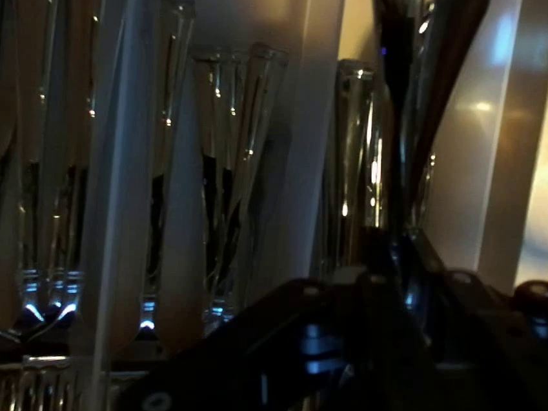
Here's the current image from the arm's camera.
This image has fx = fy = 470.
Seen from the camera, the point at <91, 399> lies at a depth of 0.19 meters.
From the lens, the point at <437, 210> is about 0.20 meters away.
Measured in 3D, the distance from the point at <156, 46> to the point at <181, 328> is 0.11 meters.
